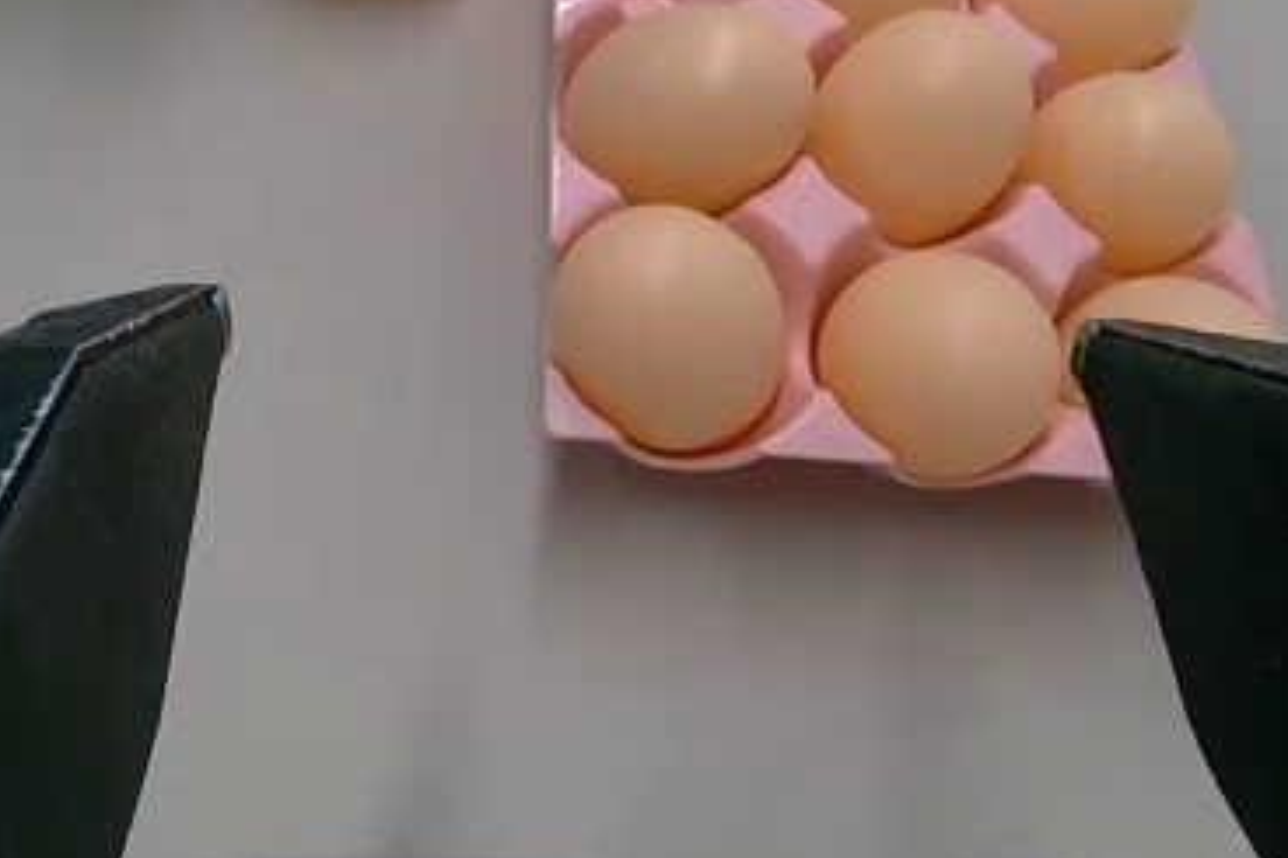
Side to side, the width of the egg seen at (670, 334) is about 42 millimetres.
